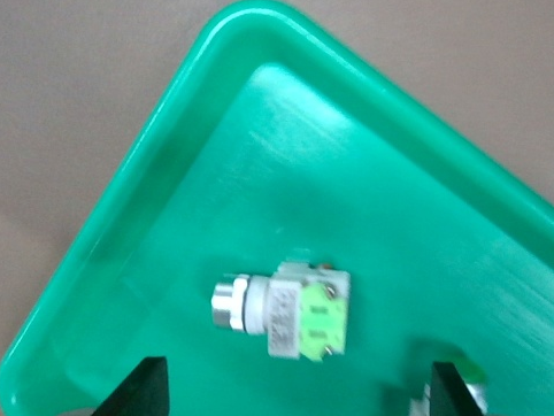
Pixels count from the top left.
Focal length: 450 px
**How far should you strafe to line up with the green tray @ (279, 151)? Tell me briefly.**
Roughly 1.3 centimeters left for the green tray @ (279, 151).

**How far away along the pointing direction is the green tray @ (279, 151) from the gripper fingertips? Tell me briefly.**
5.7 centimeters from the fingertips.

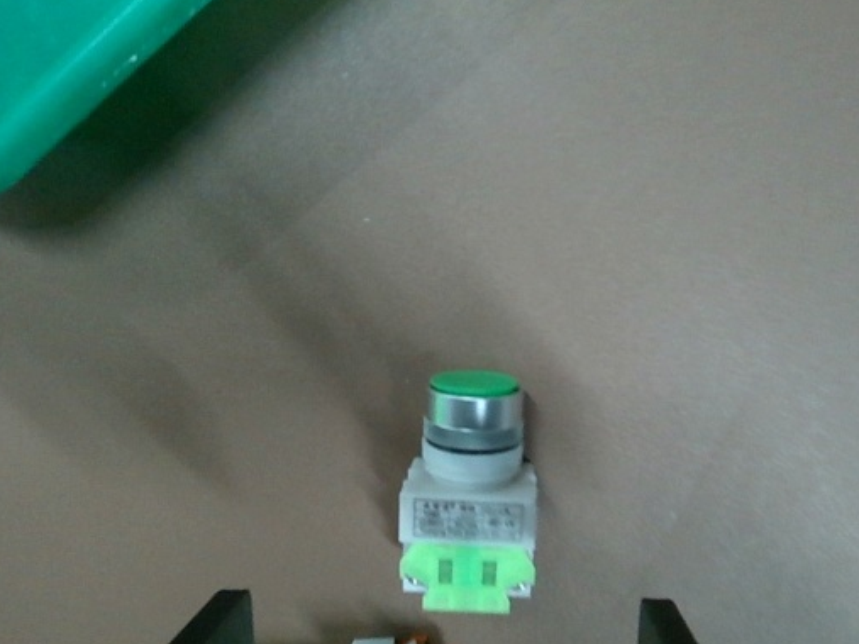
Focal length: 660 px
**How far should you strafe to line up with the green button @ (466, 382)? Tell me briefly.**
Roughly 0.5 centimeters right for the green button @ (466, 382).

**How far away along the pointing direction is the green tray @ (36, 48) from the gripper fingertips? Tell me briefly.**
1.8 centimeters from the fingertips.

